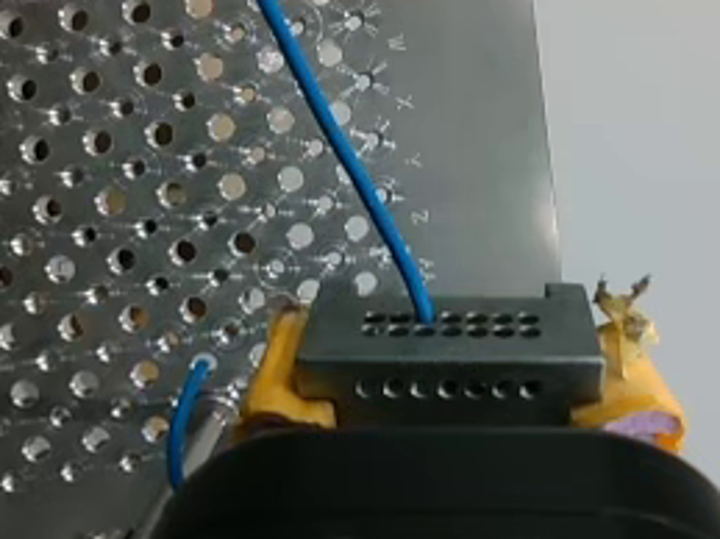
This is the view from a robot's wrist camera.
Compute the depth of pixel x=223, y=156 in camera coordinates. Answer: 12.0in
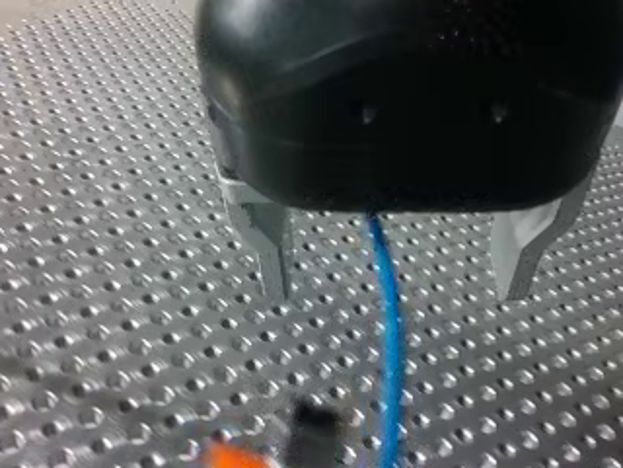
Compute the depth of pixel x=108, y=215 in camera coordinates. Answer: 13.6in
